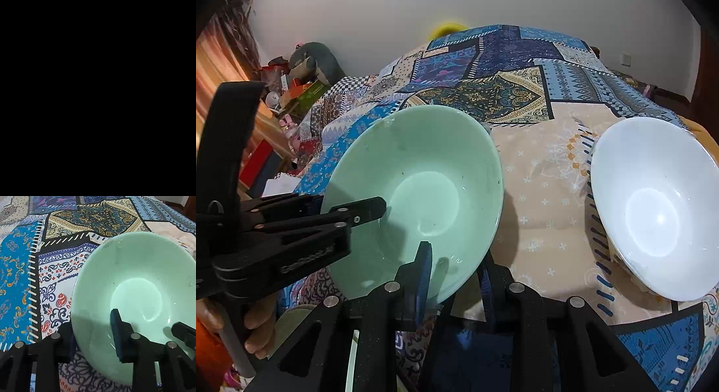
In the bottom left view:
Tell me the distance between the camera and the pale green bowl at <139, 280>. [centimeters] About 14 cm.
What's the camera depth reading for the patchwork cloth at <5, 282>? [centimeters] Somewhere near 16 cm.
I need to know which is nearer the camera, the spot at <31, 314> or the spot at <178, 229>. That's the spot at <31, 314>.
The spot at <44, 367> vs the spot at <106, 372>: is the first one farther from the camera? No.
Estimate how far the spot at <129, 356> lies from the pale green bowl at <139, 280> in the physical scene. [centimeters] About 10 cm, straight-line.
